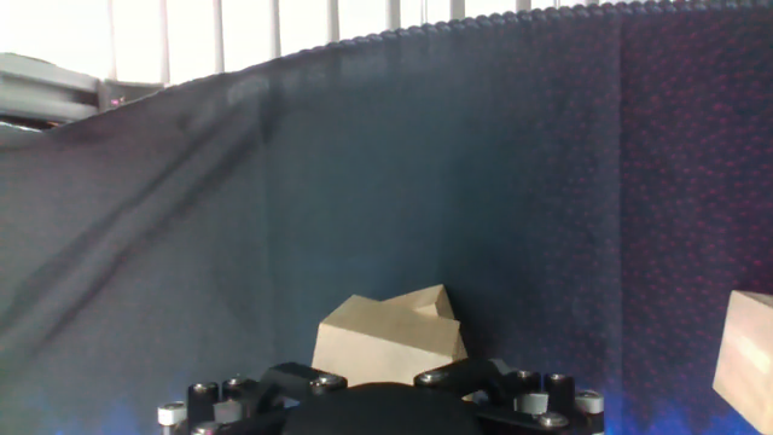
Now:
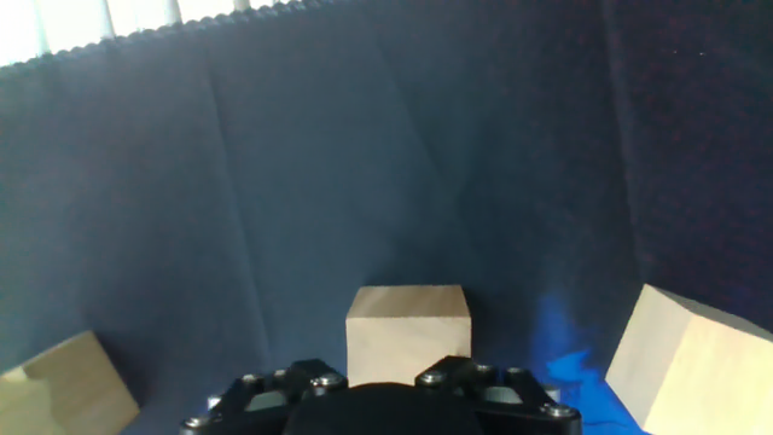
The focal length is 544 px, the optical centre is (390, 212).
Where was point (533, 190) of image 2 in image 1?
out of view
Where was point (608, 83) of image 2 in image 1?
out of view
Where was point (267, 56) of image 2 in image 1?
[679, 51]
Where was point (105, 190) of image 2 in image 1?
[485, 155]
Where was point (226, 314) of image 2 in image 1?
[579, 293]
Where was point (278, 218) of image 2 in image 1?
[655, 209]
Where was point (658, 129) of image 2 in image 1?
out of view
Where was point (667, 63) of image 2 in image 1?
out of view
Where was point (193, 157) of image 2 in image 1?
[580, 137]
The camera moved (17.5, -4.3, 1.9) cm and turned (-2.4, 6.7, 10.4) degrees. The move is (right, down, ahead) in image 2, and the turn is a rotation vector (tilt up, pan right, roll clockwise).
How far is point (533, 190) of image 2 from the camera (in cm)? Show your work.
Match in image 1: out of view, so can't triangulate
Estimated depth ≈ 30.0 cm
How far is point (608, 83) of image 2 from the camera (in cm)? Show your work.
Match in image 1: out of view, so can't triangulate
Estimated depth ≈ 29.3 cm
